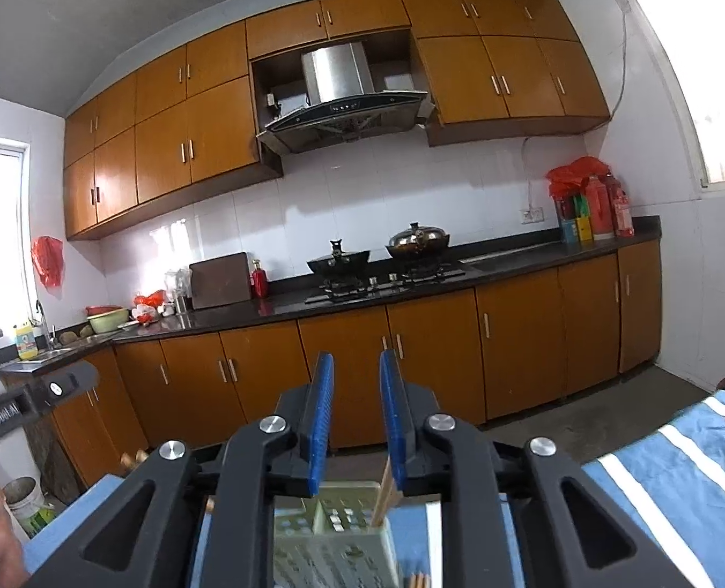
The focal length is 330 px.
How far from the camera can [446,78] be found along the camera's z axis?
1.369 m

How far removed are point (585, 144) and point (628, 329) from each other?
125.8 centimetres

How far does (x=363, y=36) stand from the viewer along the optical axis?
4.517 feet

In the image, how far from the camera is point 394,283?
1.459 m

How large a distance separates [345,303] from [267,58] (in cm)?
138.5

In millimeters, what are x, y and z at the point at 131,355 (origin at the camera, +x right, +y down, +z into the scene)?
(-1243, 352, 1454)

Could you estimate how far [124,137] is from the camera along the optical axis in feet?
4.850

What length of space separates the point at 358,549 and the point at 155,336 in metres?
1.587

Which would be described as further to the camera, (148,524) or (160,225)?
(160,225)

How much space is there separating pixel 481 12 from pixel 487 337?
1.784 meters

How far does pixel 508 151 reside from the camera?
1.748 m

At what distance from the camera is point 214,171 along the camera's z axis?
1.488m

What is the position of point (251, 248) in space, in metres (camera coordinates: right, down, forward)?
(-0.668, -0.270, 1.911)

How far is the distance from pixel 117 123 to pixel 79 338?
4.704 feet

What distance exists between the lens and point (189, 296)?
191.6cm

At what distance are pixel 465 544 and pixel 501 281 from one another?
4.541ft

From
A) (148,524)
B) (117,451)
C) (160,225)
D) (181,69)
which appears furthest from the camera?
(160,225)

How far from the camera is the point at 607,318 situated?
1297 millimetres

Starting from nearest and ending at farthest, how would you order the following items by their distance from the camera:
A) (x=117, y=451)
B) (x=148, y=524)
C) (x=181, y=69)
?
(x=148, y=524), (x=117, y=451), (x=181, y=69)

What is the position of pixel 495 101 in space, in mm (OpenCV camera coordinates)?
(682, -965, 1372)

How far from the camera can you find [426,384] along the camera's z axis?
1390 mm

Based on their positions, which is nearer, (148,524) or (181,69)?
(148,524)

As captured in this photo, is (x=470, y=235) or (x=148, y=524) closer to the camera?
(x=148, y=524)
